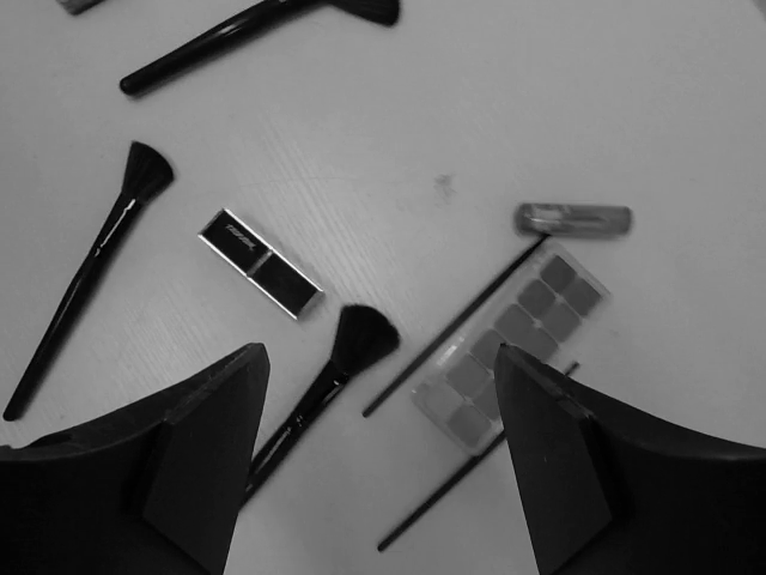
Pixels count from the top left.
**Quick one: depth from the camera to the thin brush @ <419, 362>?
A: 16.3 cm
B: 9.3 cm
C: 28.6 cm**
C

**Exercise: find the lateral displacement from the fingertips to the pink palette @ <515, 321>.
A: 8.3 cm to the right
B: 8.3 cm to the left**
A

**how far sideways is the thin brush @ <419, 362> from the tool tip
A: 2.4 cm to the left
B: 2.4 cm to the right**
B

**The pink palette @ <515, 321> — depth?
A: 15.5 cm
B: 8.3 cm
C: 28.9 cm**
C

